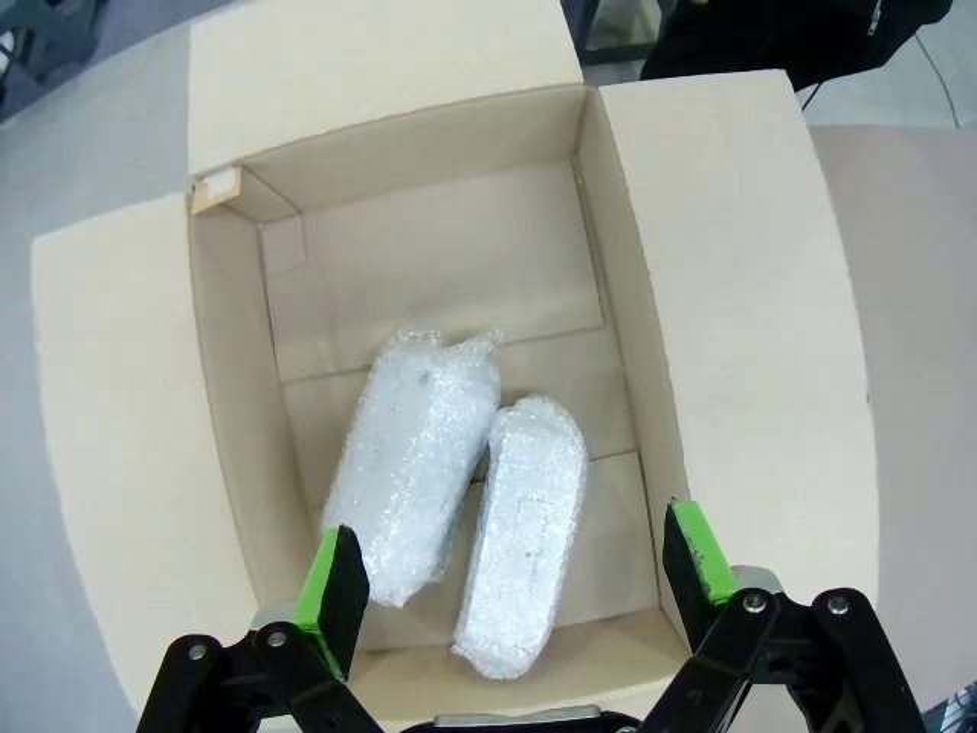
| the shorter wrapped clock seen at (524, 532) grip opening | 2.2 in |
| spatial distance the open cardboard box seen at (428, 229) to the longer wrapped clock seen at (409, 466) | 6.8 in |
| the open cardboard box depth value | 15.1 in |
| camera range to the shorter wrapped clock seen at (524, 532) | 12.0 in |
